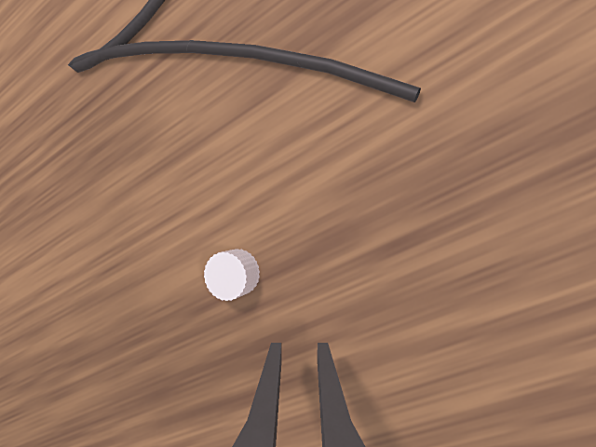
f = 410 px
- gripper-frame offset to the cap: 29 millimetres left, 21 millimetres up, 25 millimetres forward
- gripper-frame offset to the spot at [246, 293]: 24 millimetres left, 9 millimetres up, 30 millimetres forward
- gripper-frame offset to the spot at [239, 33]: 27 millimetres left, 121 millimetres up, 62 millimetres forward
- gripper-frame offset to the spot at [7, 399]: 182 millimetres left, 86 millimetres down, 74 millimetres forward
